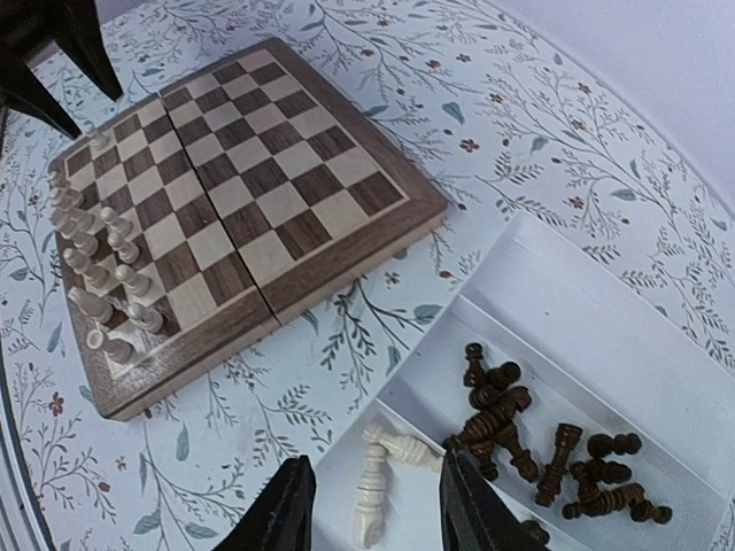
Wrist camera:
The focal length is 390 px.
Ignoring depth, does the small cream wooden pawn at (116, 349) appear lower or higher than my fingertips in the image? Higher
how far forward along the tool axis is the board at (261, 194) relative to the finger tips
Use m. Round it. About 0.21 m
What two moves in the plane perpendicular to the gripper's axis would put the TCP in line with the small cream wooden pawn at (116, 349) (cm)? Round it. Left by 16 cm, then down by 5 cm
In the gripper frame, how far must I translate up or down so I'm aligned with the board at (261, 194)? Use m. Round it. Up by 0.02 m
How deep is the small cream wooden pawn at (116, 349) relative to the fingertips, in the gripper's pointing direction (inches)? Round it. About 4 in
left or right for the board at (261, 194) Left
